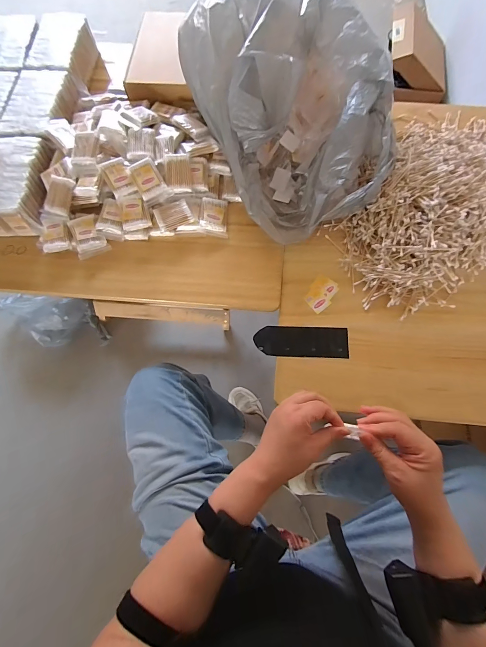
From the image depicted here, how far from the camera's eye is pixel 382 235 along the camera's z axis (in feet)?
1.95

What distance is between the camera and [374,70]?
56.7 centimetres

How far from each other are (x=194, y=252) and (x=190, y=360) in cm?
53.5

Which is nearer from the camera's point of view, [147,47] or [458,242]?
[458,242]

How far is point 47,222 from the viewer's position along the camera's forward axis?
0.62 m

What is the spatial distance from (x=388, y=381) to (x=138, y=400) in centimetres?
45.9

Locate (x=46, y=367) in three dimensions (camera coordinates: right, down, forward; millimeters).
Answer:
(-665, 147, 1004)

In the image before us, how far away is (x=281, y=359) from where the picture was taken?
0.56 m

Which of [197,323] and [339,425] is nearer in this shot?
[339,425]

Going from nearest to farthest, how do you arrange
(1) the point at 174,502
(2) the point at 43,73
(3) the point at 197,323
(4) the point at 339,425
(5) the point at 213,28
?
1. (4) the point at 339,425
2. (1) the point at 174,502
3. (5) the point at 213,28
4. (2) the point at 43,73
5. (3) the point at 197,323

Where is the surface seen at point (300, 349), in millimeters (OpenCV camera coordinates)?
(109, 50, 568)

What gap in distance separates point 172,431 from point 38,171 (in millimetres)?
615

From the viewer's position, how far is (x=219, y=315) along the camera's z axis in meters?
1.02

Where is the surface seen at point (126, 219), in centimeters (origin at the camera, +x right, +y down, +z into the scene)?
(-24.0, -21.6, 61.4)

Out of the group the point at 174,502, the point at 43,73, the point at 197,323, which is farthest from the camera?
the point at 197,323

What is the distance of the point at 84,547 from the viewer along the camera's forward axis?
906 millimetres

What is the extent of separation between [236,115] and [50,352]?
939mm

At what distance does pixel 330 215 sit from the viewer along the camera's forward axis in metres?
0.60

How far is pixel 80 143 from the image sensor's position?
0.61 meters

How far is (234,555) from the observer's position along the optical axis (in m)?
0.32

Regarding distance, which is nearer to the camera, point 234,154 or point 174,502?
point 174,502

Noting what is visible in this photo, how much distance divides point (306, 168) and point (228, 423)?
0.60m

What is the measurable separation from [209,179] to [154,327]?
585 millimetres
